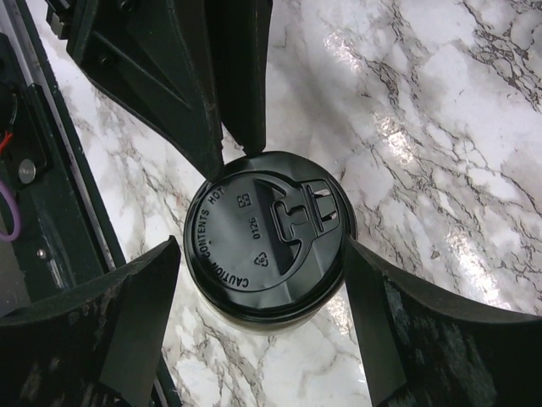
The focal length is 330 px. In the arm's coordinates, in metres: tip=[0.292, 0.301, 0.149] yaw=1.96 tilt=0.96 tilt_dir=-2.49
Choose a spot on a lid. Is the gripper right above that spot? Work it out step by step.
Lid: at (268, 228)
Where the gripper would land: (266, 247)
Offset right in the picture ≈ 0.001 m
Offset up in the picture ≈ 0.009 m
Picture right, in the arm's axes = (cos(yaw), sin(yaw)) = (cos(1.96), sin(1.96)) = (-0.379, 0.925)
Picture up, in the arm's axes = (-sin(yaw), cos(yaw)) = (-0.925, -0.379)
Move = offset right × picture right + offset up × picture up = 0.001 × (-0.379, 0.925) + 0.009 × (-0.925, -0.379) = (-0.009, -0.002) m
New position = tip + move = (0.292, 0.301) + (-0.009, -0.002) = (0.283, 0.299) m
Length of the move = √((-0.009)² + (-0.002)²) = 0.009 m
Lined up (within 0.02 m)? 0.009 < 0.02, so yes
